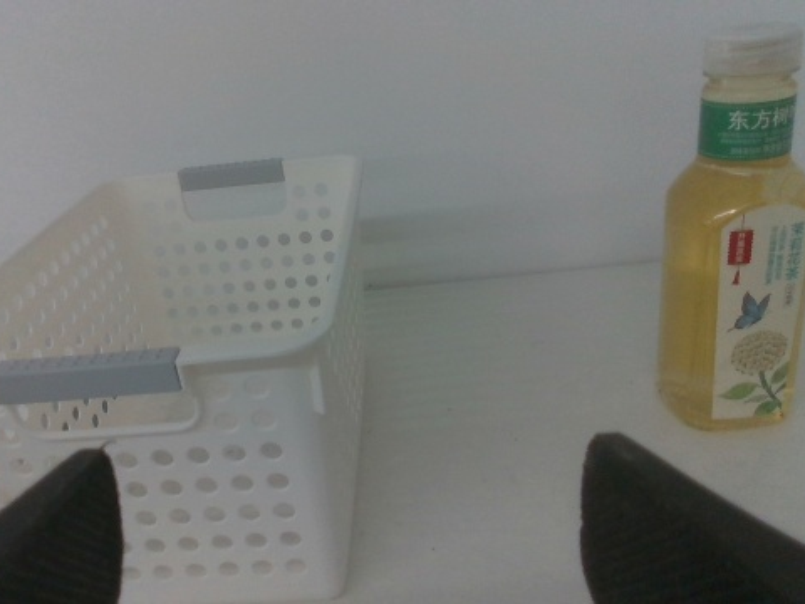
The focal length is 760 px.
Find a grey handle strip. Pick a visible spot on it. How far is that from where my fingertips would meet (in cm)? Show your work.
Where the fingertips would meet: at (359, 488), depth ≈ 11.9 cm
Grey handle strip: at (116, 374), depth ≈ 26.5 cm
Forward = object depth − fingertip depth = 26.5 − 11.9 = 14.6 cm
Right of the fingertips ≈ -8.0 cm
Down from the fingertips ≈ -0.4 cm
Straight-line distance = √(forward² + right² + down²) = √(14.6² + (-8.0)² + (-0.4)²) = 16.7 cm
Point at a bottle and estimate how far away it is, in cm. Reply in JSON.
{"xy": [742, 200], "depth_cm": 35.4}
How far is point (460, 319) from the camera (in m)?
0.572
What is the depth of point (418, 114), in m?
0.577
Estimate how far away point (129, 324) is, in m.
0.532
